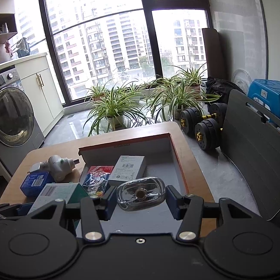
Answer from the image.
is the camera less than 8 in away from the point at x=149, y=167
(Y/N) N
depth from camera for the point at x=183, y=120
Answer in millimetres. Approximately 1061 mm.
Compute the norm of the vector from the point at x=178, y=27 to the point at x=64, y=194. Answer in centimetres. Roughly 195.7 cm in a straight line.
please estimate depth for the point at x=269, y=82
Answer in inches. That's 22.2 in.
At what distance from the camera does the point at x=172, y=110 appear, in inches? About 43.1 in from the camera.
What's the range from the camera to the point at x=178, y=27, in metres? 1.476 m from the camera.
